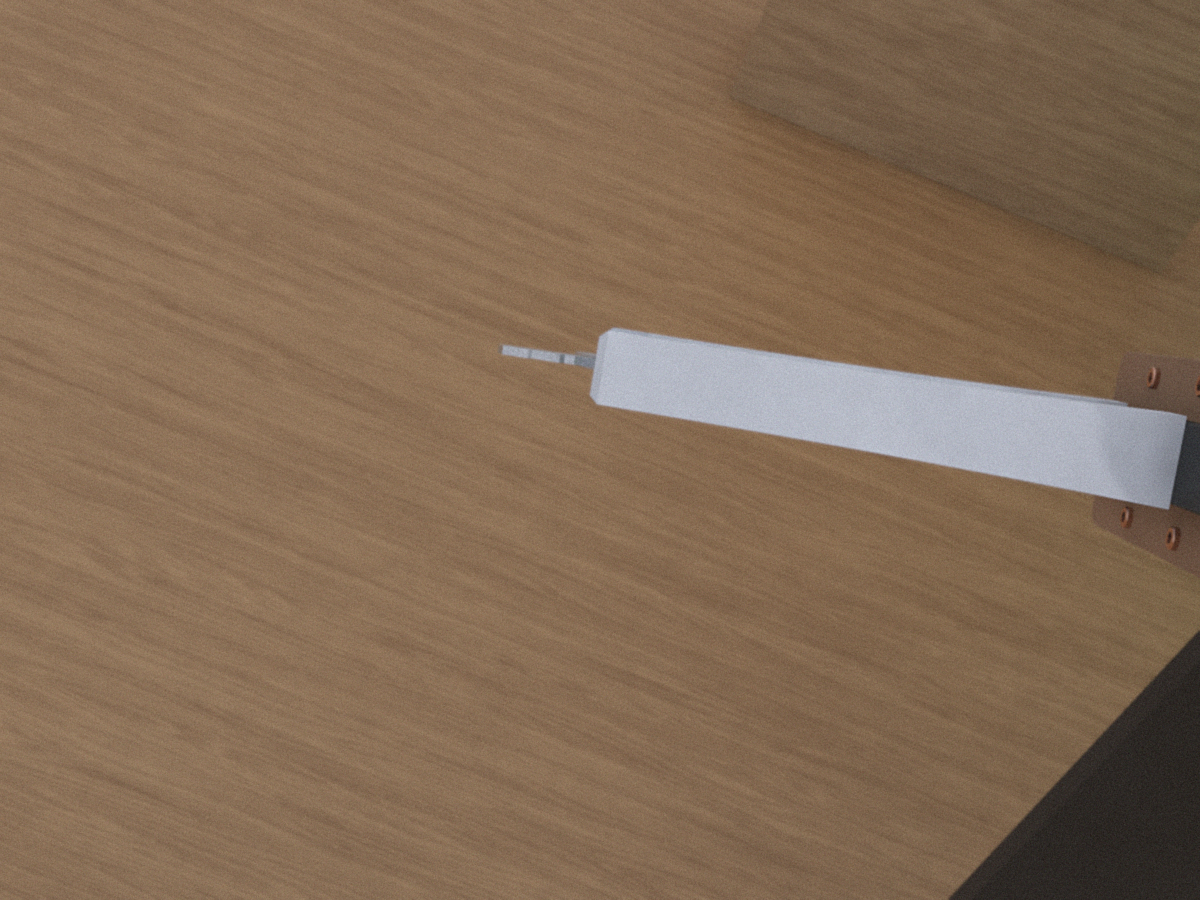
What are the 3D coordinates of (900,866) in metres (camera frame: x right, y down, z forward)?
(0.288, 0.400, 1.609)

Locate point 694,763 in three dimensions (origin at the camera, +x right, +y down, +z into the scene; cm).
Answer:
(9.1, 30.3, 162.2)

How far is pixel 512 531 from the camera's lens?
174.8 cm

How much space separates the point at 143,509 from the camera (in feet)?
5.386

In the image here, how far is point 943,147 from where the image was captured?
231.4 cm

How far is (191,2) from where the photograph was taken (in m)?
2.174

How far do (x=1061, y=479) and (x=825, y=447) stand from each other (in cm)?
162.7

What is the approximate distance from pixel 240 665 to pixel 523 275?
654 mm

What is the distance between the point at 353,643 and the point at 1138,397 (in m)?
1.286

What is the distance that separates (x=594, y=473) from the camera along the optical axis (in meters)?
1.831

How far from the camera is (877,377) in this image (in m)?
0.338

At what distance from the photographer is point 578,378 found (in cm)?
191.9

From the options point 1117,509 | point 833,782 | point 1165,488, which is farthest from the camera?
point 833,782

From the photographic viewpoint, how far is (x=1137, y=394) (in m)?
0.389

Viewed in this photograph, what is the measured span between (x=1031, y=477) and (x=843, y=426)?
3.9 cm

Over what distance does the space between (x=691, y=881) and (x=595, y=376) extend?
1.266 metres

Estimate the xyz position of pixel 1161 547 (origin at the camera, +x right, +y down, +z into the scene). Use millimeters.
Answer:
(119, 21, 354)

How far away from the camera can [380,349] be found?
186.5 centimetres

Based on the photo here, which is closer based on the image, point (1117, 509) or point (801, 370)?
point (801, 370)

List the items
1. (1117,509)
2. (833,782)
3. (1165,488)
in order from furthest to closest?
(833,782) → (1117,509) → (1165,488)

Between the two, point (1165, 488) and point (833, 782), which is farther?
point (833, 782)

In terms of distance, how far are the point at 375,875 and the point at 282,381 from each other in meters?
0.576
